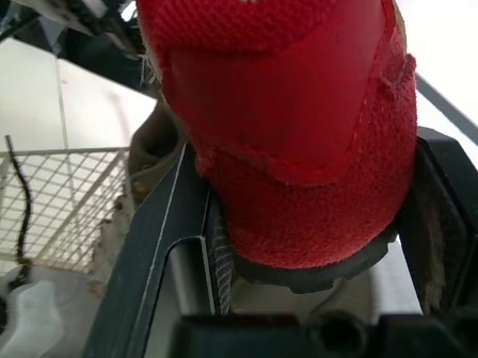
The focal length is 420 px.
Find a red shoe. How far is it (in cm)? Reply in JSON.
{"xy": [289, 84], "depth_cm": 5.7}
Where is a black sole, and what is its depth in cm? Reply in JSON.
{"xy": [318, 278], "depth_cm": 8.3}
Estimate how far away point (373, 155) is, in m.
0.07
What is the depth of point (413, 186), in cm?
8.0
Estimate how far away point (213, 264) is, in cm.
6.9
